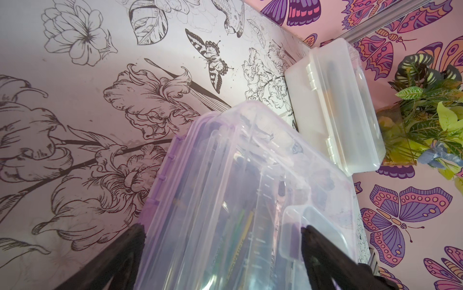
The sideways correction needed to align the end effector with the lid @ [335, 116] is 23 centimeters right.
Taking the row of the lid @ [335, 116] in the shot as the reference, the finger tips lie below it.
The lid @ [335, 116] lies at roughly 34 centimeters from the camera.
